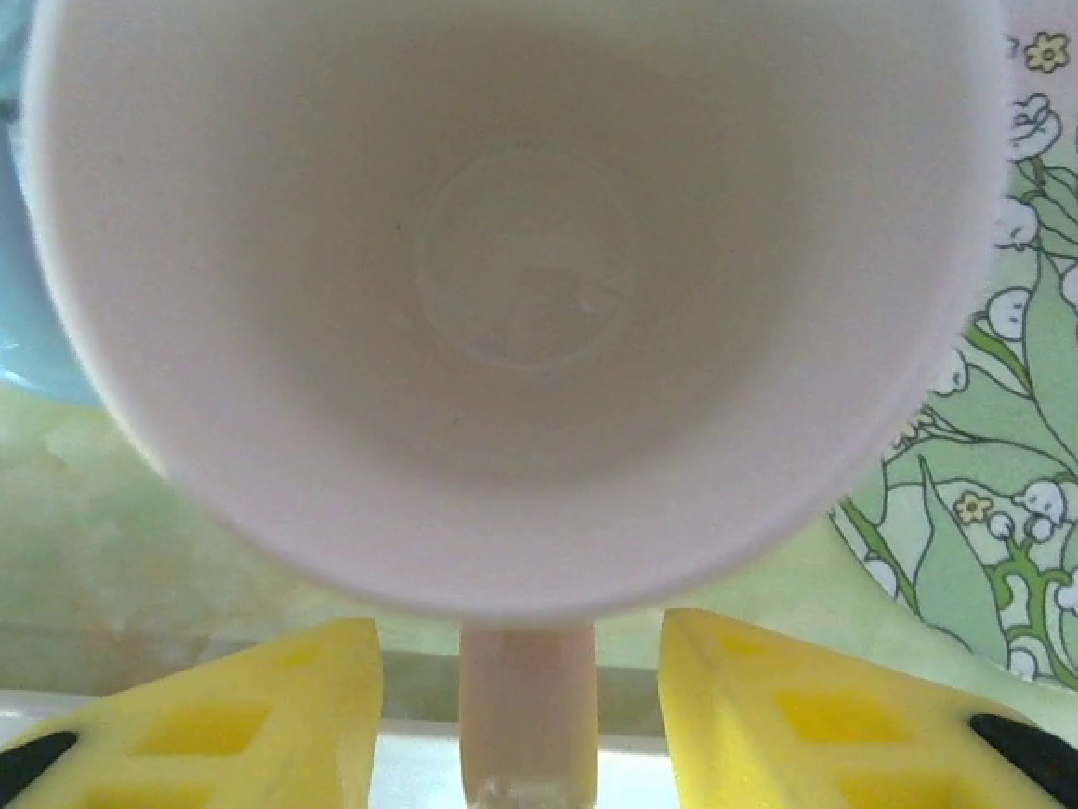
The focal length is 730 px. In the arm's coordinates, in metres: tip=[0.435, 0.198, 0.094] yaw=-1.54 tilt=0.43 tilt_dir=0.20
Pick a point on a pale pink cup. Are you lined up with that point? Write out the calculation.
Pale pink cup: at (521, 270)
Where the gripper would land: (545, 516)
Offset right in the picture ≈ -0.003 m
Offset up in the picture ≈ 0.056 m
Picture right, in the arm's axes = (cos(yaw), sin(yaw)) = (cos(-1.54), sin(-1.54)) = (0.031, -1.000)
Picture up, in the arm's axes = (-sin(yaw), cos(yaw)) = (1.000, 0.031)
Move = offset right × picture right + offset up × picture up = -0.003 × (0.031, -1.000) + 0.056 × (1.000, 0.031) = (0.056, 0.005) m
New position = tip + move = (0.435, 0.198) + (0.056, 0.005) = (0.491, 0.203) m
Distance to move = √(0.056² + 0.005²) = 0.056 m
Lined up (within 0.02 m)? 0.056 ≥ 0.02, so no
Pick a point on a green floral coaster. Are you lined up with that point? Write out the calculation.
Green floral coaster: at (1006, 514)
Where the gripper would land: (545, 516)
Offset right in the picture ≈ 0.104 m
Offset up in the picture ≈ -0.001 m
Picture right, in the arm's axes = (cos(yaw), sin(yaw)) = (cos(-1.54), sin(-1.54)) = (0.031, -1.000)
Picture up, in the arm's axes = (-sin(yaw), cos(yaw)) = (1.000, 0.031)
Move = offset right × picture right + offset up × picture up = 0.104 × (0.031, -1.000) + (-0.001) × (1.000, 0.031) = (0.002, -0.104) m
New position = tip + move = (0.435, 0.198) + (0.002, -0.104) = (0.437, 0.094) m
Distance to move = √(0.002² + (-0.104)²) = 0.104 m
Lined up (within 0.02 m)? 0.104 ≥ 0.02, so no
